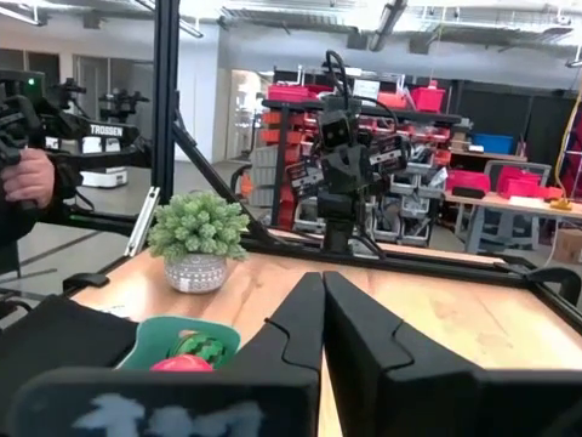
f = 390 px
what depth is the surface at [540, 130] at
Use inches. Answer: It's 140.0 in away.
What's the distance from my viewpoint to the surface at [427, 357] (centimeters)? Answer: 6.0 cm from the camera.
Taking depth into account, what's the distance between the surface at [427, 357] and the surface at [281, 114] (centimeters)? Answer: I'd say 247.4 cm.
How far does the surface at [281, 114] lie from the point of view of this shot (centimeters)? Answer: Maybe 244.3 cm.
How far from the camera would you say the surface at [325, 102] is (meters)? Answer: The camera is 0.671 m from the surface at [325, 102].
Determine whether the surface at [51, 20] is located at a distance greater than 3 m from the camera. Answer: Yes.
